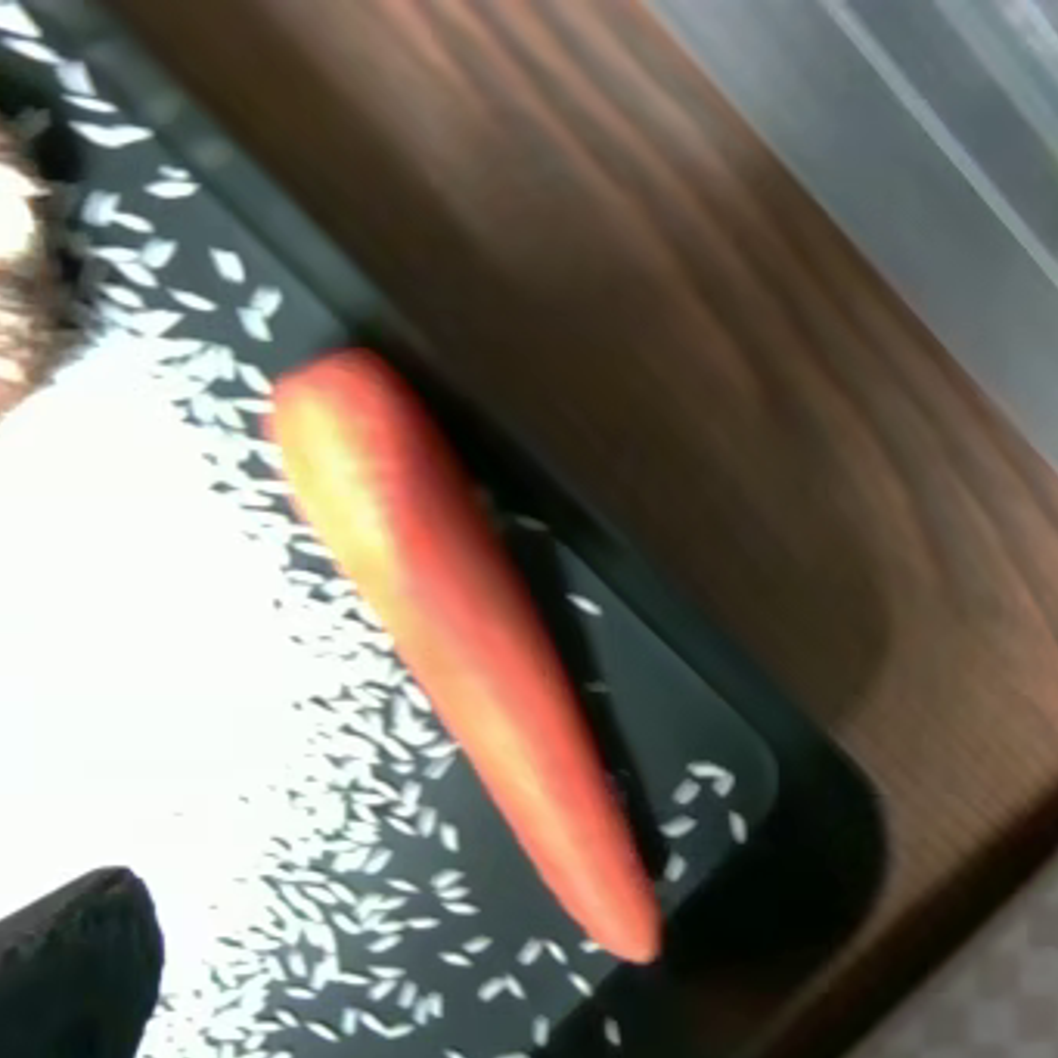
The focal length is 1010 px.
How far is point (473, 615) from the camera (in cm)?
18.8
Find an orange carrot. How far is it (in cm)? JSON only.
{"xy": [386, 494], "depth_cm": 18.0}
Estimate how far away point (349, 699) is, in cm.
20.9
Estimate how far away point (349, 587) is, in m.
0.205
